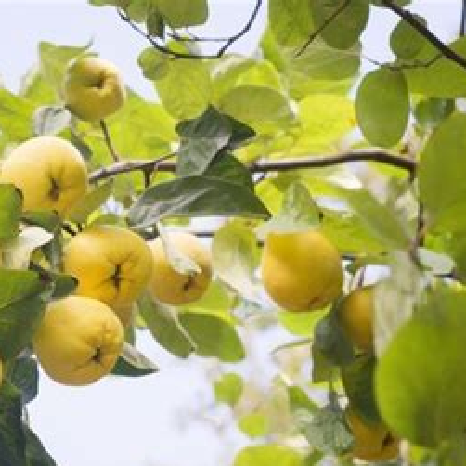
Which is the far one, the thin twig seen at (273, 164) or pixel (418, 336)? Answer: The thin twig seen at (273, 164).
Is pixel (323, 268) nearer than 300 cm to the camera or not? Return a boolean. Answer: True
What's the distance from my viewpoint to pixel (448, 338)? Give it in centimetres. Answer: 93.2 cm.
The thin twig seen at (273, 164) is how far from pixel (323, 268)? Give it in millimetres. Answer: 229 mm.
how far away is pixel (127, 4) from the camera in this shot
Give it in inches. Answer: 54.9 in.
